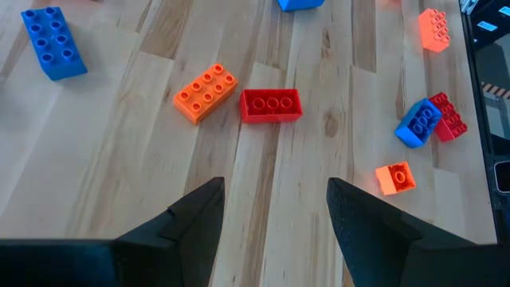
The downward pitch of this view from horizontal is 68 deg.
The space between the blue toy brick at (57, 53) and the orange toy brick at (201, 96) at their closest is 3.4 in.
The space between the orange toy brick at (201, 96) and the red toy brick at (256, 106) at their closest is 0.4 in.
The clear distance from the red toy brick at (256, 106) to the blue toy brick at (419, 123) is 5.4 in.
